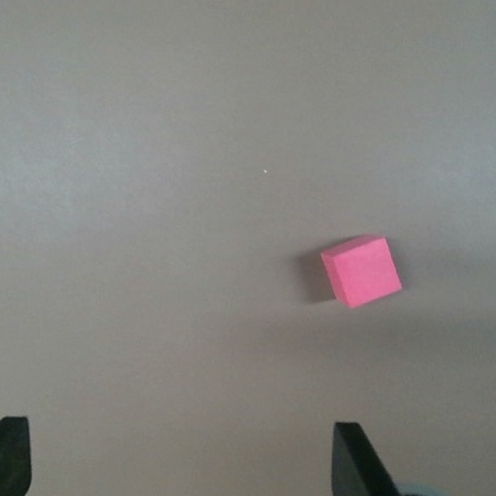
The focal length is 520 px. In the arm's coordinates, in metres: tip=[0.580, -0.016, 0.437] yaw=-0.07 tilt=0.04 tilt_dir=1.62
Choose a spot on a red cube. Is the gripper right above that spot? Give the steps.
Red cube: pixel (362, 271)
Going straight down, the gripper lands at: (208, 291)
Error right in the image ≈ 0.164 m
Error up in the image ≈ 0.025 m
Image right, in the arm's axes = (cos(yaw), sin(yaw)) = (cos(-0.07), sin(-0.07)) = (0.998, -0.070)
Image up, in the arm's axes = (-sin(yaw), cos(yaw)) = (0.070, 0.998)
Move = error right × image right + error up × image up = 0.164 × (0.998, -0.070) + 0.025 × (0.070, 0.998) = (0.165, 0.013) m
New position = tip + move = (0.580, -0.016) + (0.165, 0.013) = (0.745, -0.003) m
Length of the move = √(0.165² + 0.013²) = 0.166 m
Lined up (within 0.02 m)? 0.166 ≥ 0.02, so no
